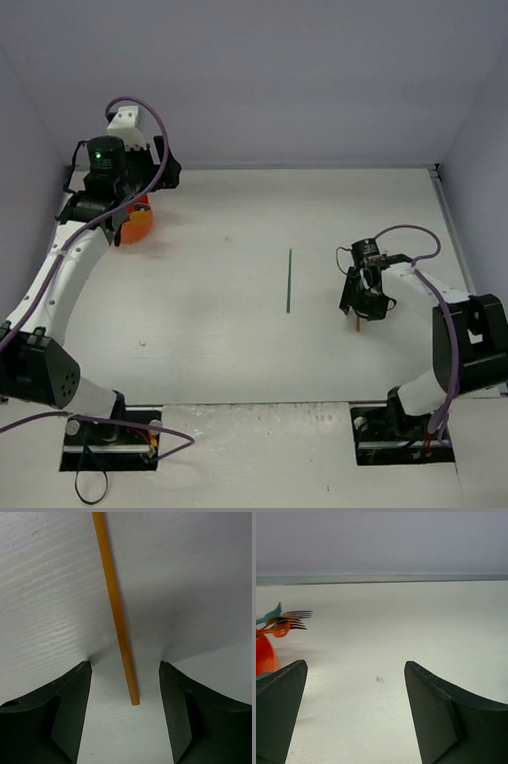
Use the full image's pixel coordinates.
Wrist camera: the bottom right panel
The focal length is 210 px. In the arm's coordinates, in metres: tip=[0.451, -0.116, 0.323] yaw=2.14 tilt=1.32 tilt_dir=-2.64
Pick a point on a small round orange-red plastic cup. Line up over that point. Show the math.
Small round orange-red plastic cup: pixel (263, 659)
Going straight down, the gripper lands at: (325, 709)
Gap right in the image ≈ -0.120 m
Gap up in the image ≈ 0.073 m
Image right, in the arm's axes = (cos(yaw), sin(yaw)) = (cos(2.14), sin(2.14)) = (-0.539, 0.842)
Image up, in the arm's axes = (-sin(yaw), cos(yaw)) = (-0.842, -0.539)
Move = gap right · image right + gap up · image up = -0.120 · (-0.539, 0.842) + 0.073 · (-0.842, -0.539) = (0.003, -0.140) m
Goal = tip + move = (0.451, -0.116) + (0.003, -0.140) = (0.454, -0.256) m
Distance to move = √(0.003² + (-0.140)²) = 0.140 m
Already lined up (within 0.02 m)? 0.140 ≥ 0.02, so no
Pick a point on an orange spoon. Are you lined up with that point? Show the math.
Orange spoon: pixel (276, 630)
Going straight down, the gripper lands at: (325, 709)
Gap right in the image ≈ -0.090 m
Gap up in the image ≈ 0.092 m
Image right, in the arm's axes = (cos(yaw), sin(yaw)) = (cos(2.14), sin(2.14)) = (-0.539, 0.842)
Image up, in the arm's axes = (-sin(yaw), cos(yaw)) = (-0.842, -0.539)
Move = gap right · image right + gap up · image up = -0.090 · (-0.539, 0.842) + 0.092 · (-0.842, -0.539) = (-0.029, -0.125) m
Goal = tip + move = (0.451, -0.116) + (-0.029, -0.125) = (0.422, -0.241) m
Distance to move = √((-0.029)² + (-0.125)²) = 0.128 m
Lined up (within 0.02 m)? 0.128 ≥ 0.02, so no
